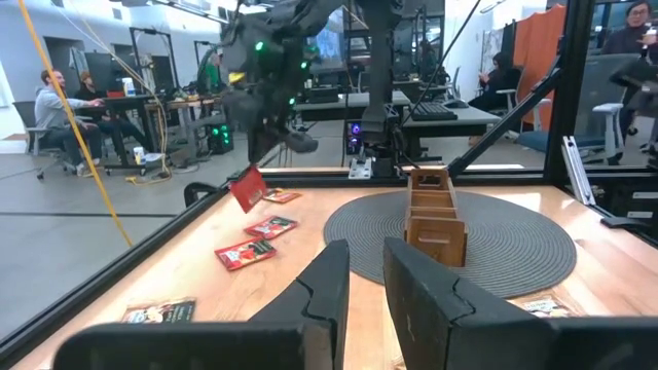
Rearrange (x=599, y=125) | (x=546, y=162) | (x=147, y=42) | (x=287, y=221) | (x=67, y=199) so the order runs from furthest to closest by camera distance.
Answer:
(x=147, y=42), (x=67, y=199), (x=599, y=125), (x=546, y=162), (x=287, y=221)

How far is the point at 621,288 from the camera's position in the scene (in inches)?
14.64

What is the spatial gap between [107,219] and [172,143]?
6.618 feet

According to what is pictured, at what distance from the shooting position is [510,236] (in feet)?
1.635

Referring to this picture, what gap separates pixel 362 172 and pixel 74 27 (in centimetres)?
514.4

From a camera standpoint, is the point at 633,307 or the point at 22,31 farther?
the point at 22,31

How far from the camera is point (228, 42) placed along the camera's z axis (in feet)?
1.478

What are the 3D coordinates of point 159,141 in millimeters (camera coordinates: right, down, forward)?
(-2293, -634, 4414)

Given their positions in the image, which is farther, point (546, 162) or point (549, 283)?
point (546, 162)

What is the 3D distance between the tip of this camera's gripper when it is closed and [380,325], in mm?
268

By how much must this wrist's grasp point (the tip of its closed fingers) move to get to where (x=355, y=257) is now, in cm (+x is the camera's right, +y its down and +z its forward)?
(2.3, 7.7, 36.0)

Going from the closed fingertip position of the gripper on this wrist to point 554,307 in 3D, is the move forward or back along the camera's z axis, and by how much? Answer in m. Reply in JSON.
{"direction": "forward", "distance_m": 0.239}

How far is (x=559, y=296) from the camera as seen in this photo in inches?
14.37

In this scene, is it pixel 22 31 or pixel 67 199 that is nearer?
pixel 67 199

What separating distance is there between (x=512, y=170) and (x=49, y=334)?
858mm

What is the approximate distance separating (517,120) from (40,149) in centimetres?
548.6

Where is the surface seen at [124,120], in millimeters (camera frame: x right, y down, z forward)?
(-2468, -812, 3936)

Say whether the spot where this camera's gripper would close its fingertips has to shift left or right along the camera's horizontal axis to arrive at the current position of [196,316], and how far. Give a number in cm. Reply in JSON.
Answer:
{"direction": "left", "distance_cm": 16.2}

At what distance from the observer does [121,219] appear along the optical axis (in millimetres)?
2905

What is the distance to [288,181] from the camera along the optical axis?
2.595ft

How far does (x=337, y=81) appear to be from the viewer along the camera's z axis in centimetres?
142.1

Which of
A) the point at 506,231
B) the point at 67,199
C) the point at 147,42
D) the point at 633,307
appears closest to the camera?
the point at 633,307

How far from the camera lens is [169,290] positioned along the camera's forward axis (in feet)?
1.379

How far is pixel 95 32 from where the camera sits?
166.09 inches

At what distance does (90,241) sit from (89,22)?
332.1cm

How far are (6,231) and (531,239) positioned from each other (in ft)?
12.399

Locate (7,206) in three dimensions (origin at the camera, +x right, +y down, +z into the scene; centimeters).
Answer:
(-331.4, 17.6, 337.0)
